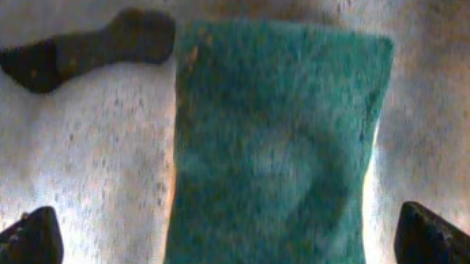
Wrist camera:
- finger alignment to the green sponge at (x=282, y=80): Right by 1.4cm, up by 2.2cm
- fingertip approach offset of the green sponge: 2.7cm
